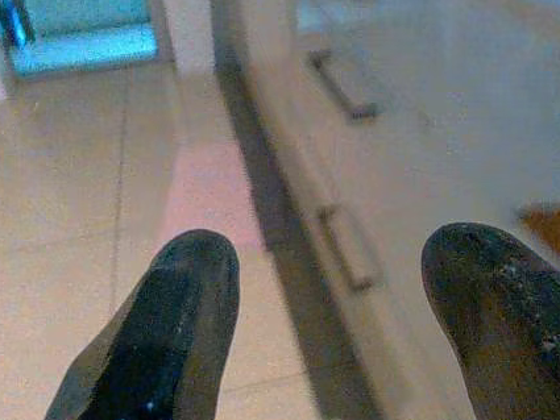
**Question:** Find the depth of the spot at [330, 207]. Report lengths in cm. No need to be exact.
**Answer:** 89

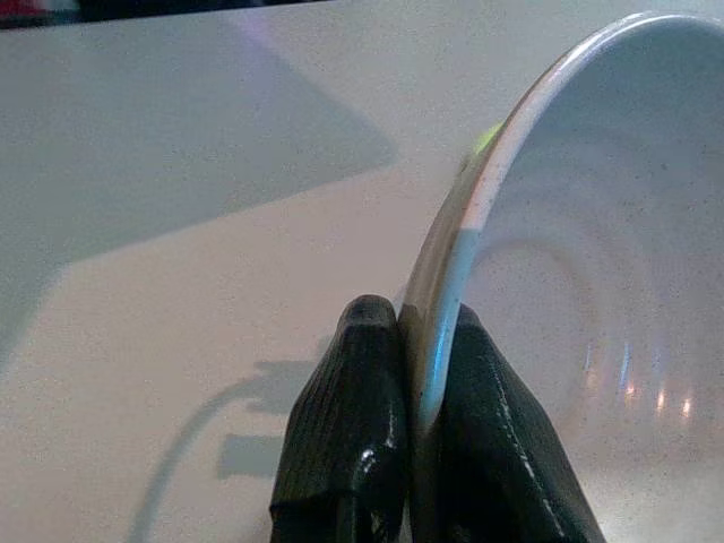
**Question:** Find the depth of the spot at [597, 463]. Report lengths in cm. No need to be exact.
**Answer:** 16

